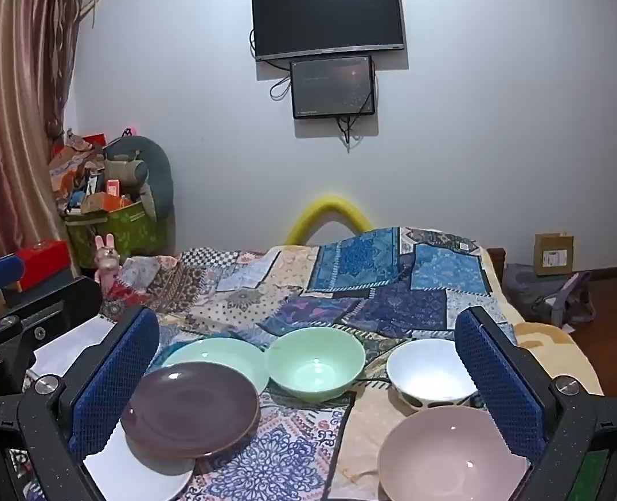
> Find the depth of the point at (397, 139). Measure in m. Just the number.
1.62
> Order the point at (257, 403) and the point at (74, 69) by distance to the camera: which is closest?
point at (257, 403)
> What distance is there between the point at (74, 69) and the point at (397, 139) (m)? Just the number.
2.16
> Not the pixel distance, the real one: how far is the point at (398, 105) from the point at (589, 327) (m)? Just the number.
1.48
